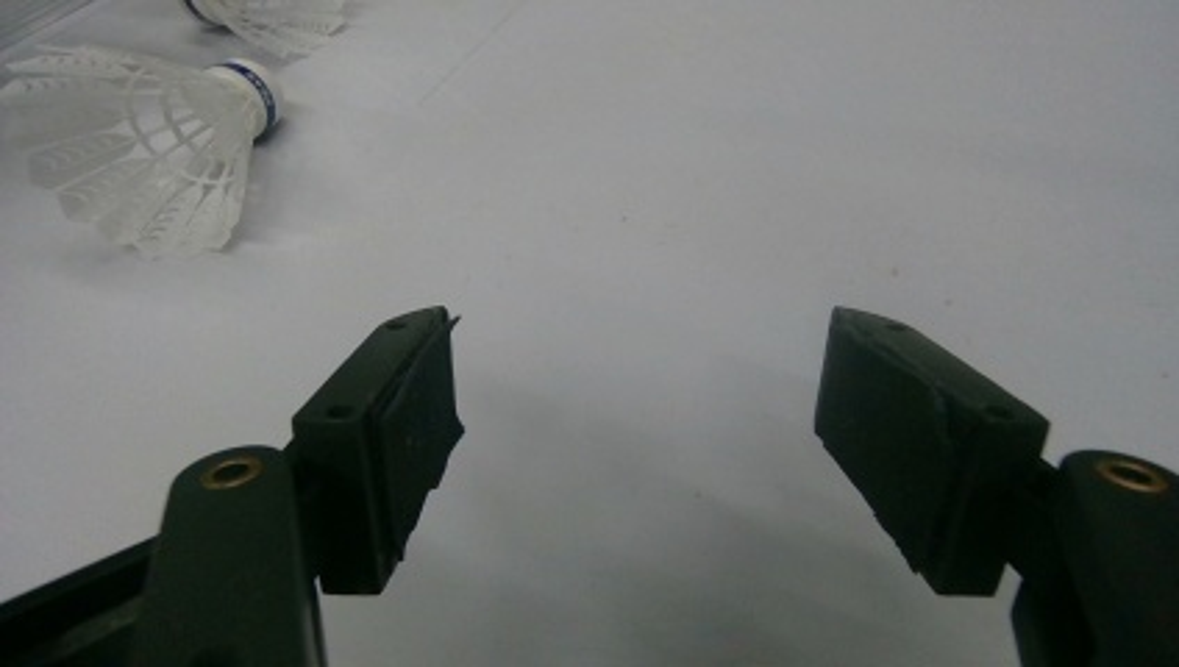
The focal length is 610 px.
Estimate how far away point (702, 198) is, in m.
0.180
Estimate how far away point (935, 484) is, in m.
0.072
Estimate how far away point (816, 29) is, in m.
0.235
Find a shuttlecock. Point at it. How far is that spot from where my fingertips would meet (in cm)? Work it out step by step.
Where the fingertips would meet: pixel (636, 368), depth: about 11.2 cm
Shuttlecock: pixel (154, 137), depth: about 19.8 cm
Forward = object depth - fingertip depth = 19.8 - 11.2 = 8.6 cm
Right of the fingertips: about -15.2 cm
Down from the fingertips: about -7.1 cm
Total distance = sqrt(forward^2 + right^2 + down^2) = sqrt(8.6^2 + (-15.2)^2 + (-7.1)^2) = 18.9 cm
